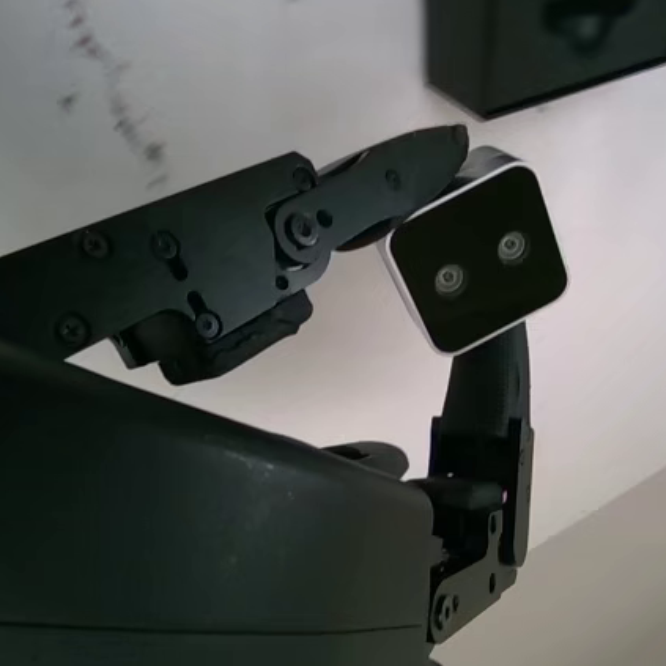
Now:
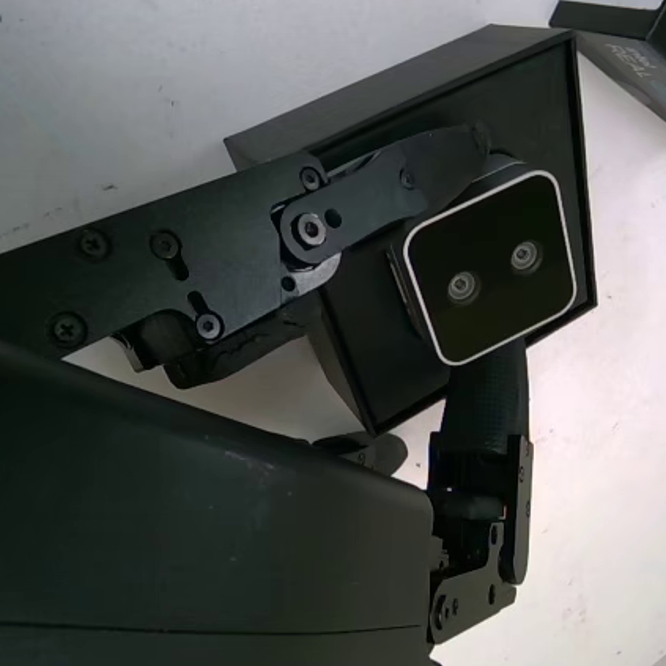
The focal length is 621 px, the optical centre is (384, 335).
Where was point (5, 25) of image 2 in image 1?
out of view
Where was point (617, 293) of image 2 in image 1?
[655, 103]
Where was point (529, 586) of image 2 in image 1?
hidden
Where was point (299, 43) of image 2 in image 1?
out of view
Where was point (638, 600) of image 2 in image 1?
[572, 440]
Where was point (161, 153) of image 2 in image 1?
out of view
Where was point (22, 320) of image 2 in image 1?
on the gripper
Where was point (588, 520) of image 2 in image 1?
[562, 337]
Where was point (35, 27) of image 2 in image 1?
out of view
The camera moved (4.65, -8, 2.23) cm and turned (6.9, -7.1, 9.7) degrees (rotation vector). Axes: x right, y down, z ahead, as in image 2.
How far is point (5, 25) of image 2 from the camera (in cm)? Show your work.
In image 1: out of view, so can't triangulate
Estimated depth ~ 12.6 cm
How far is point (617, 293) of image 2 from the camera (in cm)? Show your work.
In image 1: (655, 103)
Lens distortion: small
With the camera's turn undone = (655, 103) rotated by (-6.9, 7.1, -9.7) degrees = (699, 125)
Shift in y = 125 - 293 = -168 px
Pixels from centre = 125 - 335 = -210 px
Depth = (focal length * move down - pixels from centre * move ahead) / shift = (621 * (-8) - (-210) * 2.23) / (-168) = (-4968 - (-468.3)) / (-168) = -4499.7 / (-168) = 26.8 cm
